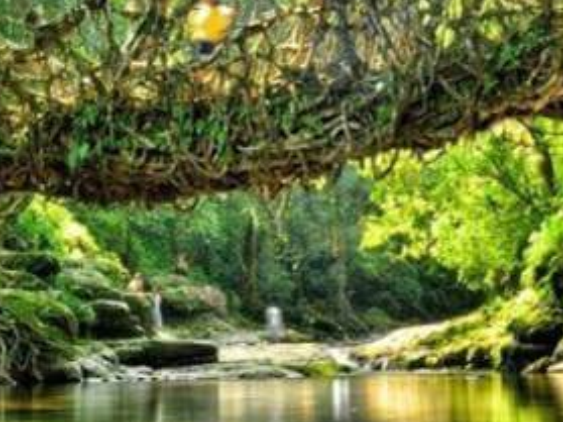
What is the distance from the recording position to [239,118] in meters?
8.55

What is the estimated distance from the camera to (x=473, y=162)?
17.8 metres

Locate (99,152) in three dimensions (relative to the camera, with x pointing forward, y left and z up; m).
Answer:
(8.80, 1.32, 0.43)

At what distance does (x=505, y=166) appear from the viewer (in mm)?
18069

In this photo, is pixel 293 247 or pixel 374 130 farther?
pixel 293 247

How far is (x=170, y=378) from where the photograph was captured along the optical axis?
1323 centimetres

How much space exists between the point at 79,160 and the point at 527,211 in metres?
10.7

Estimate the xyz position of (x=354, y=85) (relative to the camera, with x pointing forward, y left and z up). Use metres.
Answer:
(8.39, -0.51, 0.89)

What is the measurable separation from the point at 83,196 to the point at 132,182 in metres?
0.49

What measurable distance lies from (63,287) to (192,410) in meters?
9.35

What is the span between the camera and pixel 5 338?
39.9 ft

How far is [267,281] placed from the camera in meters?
35.6

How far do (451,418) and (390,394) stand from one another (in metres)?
3.00

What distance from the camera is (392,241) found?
2632 cm

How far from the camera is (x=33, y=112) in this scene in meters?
8.97

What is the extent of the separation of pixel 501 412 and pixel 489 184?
11.7 m

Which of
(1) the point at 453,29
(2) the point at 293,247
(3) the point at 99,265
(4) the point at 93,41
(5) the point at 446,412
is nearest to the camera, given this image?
(5) the point at 446,412

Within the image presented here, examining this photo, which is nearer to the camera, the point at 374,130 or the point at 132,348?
the point at 374,130

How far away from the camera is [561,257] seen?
15722 mm

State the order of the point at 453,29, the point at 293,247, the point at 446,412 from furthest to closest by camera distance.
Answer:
the point at 293,247 → the point at 453,29 → the point at 446,412

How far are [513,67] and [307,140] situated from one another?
5.04ft

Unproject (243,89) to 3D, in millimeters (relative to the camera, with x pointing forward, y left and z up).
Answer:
(8488, 271, 864)
